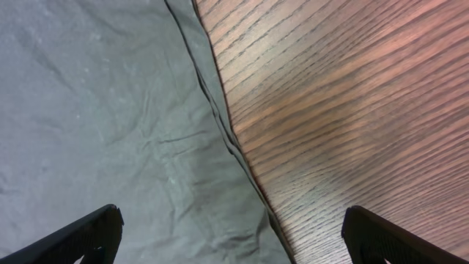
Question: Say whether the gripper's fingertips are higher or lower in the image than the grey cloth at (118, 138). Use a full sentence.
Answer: In the image, the gripper's fingertips appear lower than the grey cloth at (118, 138).

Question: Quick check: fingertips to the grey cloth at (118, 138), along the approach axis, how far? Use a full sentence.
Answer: The fingertips would come level with the grey cloth after a forward move of 11.9 cm.

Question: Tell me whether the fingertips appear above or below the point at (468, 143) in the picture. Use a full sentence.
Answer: In the picture, the fingertips are below the point at (468, 143).

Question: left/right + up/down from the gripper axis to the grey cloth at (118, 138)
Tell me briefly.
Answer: Go 10.3 cm left and 2.3 cm down.

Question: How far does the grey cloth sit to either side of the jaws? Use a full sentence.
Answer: The arm's lateral step to align the jaws with the grey cloth is 10.3 cm left.

